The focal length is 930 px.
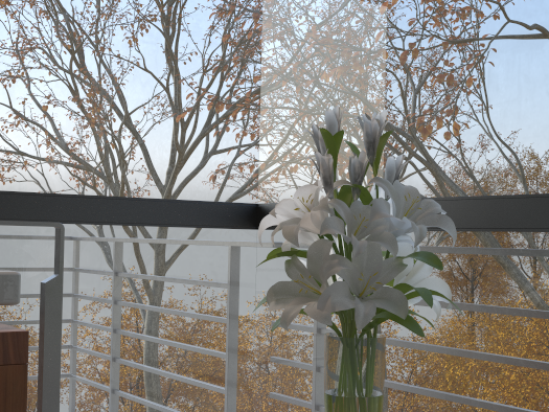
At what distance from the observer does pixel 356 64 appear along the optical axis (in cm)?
1240

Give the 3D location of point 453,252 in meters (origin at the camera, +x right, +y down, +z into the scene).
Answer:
(1.28, 0.33, 6.60)

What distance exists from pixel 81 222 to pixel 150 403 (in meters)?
5.91

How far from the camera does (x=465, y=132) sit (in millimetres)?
4606

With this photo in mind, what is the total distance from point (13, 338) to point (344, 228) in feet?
2.96

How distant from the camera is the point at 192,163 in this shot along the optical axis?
598cm

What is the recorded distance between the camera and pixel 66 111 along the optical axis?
18.0 ft

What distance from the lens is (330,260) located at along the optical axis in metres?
1.96

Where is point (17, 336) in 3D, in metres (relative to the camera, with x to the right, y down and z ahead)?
(-0.65, 0.33, 2.37)

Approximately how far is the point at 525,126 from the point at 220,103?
35.5ft

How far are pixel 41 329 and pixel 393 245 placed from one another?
1136mm

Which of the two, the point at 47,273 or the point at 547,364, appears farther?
the point at 547,364

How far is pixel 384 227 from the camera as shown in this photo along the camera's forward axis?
201 centimetres

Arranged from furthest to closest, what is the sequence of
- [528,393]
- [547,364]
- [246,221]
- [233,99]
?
[528,393], [233,99], [547,364], [246,221]

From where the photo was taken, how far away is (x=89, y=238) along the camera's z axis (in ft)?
29.0

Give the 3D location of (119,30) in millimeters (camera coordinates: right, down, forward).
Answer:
(-934, -1059, 5686)

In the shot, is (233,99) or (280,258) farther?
(233,99)

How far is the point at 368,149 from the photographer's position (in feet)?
6.71

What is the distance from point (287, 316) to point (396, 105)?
322 centimetres

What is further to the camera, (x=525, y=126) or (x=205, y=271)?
(x=205, y=271)

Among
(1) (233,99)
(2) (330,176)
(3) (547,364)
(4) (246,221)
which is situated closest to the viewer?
(2) (330,176)

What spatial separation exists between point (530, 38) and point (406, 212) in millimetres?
10007

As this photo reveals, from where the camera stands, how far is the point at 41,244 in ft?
17.3
